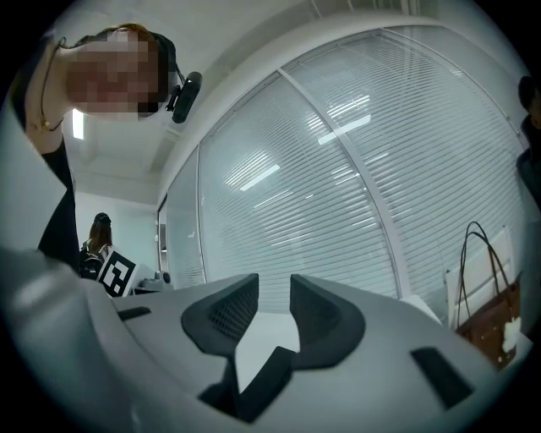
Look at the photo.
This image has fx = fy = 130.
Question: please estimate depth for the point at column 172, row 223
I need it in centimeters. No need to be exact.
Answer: About 136 cm from the camera.

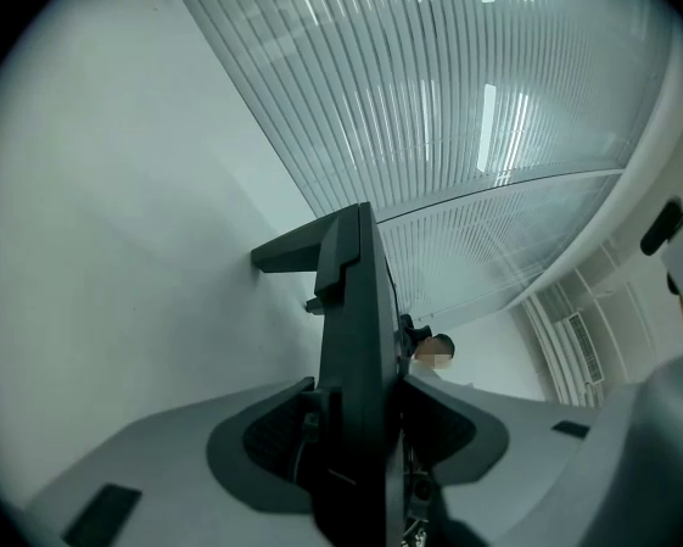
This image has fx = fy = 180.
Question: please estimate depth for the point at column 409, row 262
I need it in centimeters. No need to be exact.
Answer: About 71 cm from the camera.

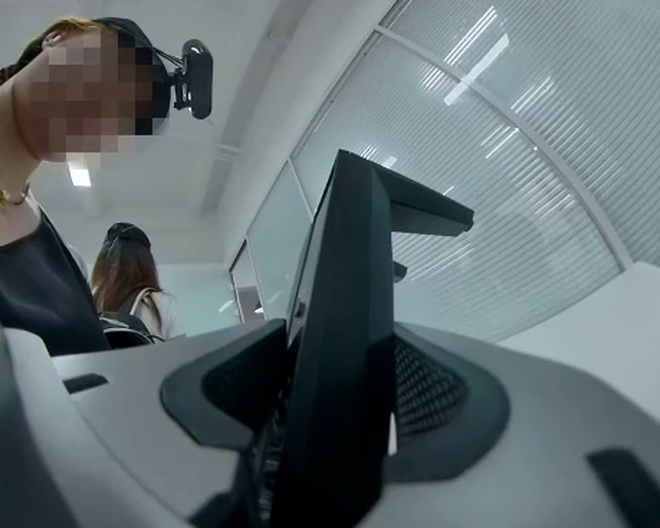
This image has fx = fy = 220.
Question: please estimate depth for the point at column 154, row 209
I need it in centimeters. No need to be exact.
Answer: About 273 cm from the camera.

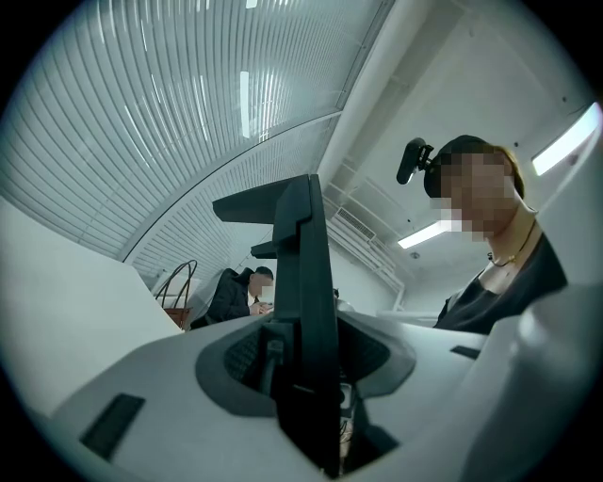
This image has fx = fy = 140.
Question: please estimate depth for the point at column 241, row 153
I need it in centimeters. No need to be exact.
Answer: About 49 cm from the camera.

